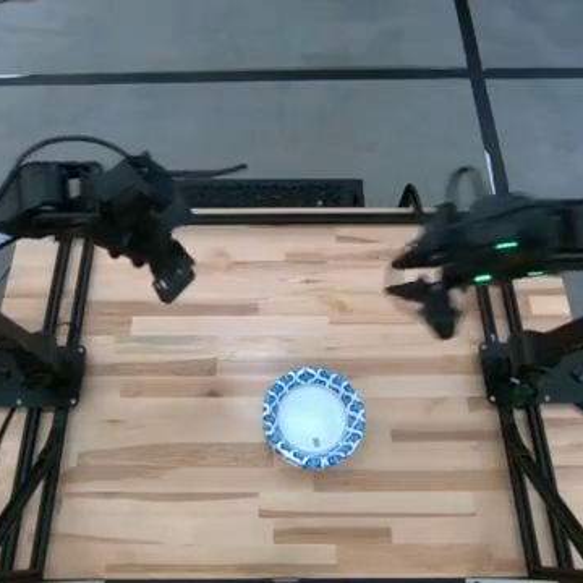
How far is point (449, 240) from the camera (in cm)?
61.0
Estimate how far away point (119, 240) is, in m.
0.63
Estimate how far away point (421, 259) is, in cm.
71.8
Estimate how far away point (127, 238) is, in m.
0.64
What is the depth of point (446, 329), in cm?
62.4
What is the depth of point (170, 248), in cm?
68.1
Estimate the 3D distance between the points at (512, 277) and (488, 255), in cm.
3.9
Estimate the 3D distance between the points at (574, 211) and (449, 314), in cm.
17.5
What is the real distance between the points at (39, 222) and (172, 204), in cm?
16.7
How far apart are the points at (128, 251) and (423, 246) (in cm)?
36.5
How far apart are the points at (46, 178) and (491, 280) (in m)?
0.52
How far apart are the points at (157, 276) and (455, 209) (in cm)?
40.4
